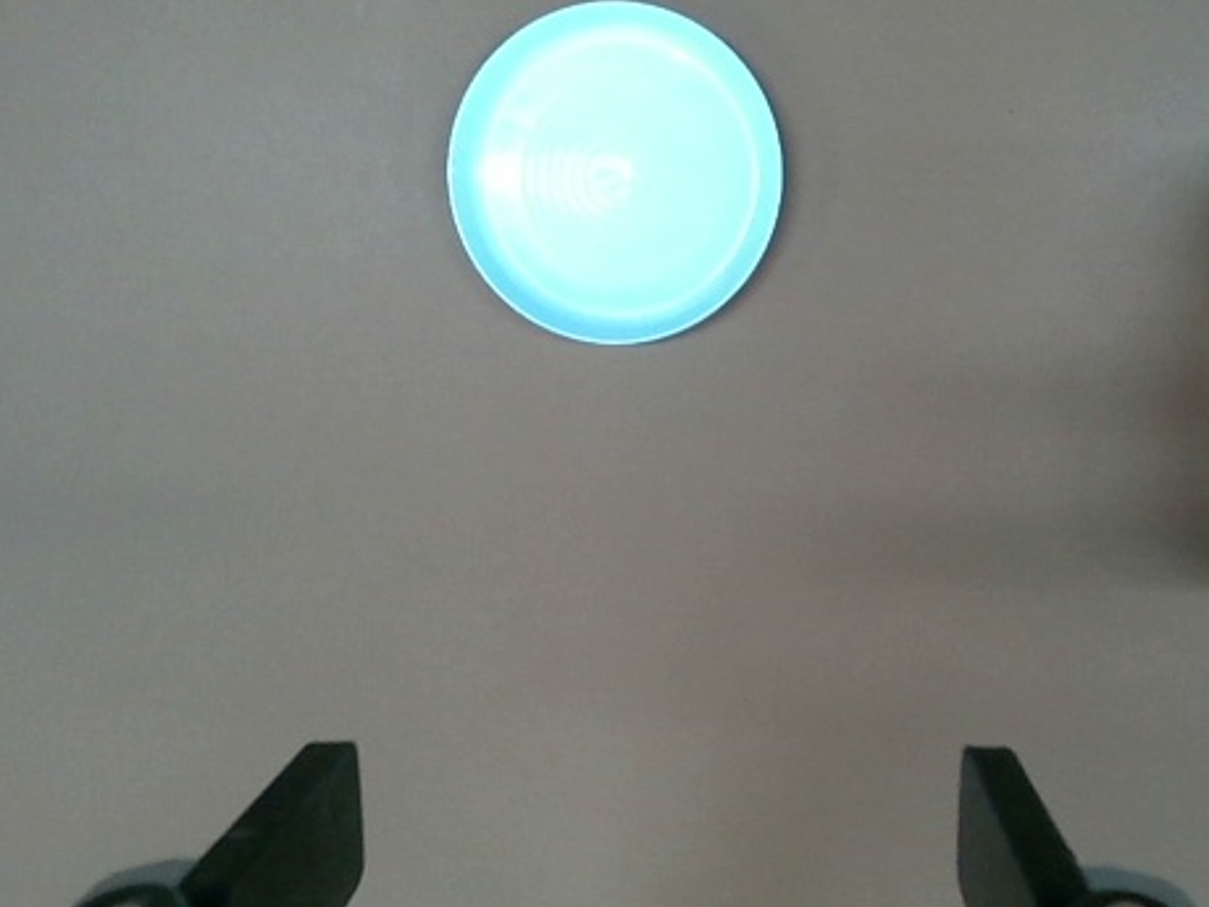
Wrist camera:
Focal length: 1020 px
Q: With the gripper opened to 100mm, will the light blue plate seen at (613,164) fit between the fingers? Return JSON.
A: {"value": false}
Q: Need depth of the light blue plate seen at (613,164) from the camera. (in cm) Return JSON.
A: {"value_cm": 57.2}
